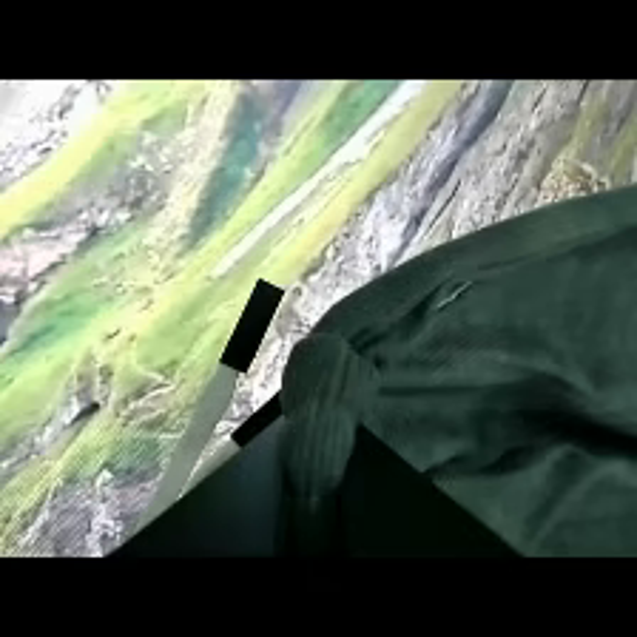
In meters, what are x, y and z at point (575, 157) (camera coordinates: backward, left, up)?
(-0.333, -0.136, 0.084)

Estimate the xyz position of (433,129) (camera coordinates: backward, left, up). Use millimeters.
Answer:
(-310, -62, 91)

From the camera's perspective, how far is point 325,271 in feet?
1.012

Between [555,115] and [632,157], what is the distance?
0.051 metres

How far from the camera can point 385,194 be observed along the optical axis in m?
0.310

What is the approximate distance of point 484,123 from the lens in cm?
31.6

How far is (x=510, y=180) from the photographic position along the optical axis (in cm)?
32.5

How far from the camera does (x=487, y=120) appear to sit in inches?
12.46

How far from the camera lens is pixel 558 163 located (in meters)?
0.330

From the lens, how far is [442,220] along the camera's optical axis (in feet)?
1.047

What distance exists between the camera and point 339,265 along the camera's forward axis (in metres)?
0.310

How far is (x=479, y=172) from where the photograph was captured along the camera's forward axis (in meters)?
0.319

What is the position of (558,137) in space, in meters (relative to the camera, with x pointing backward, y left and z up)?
(-0.327, -0.125, 0.092)
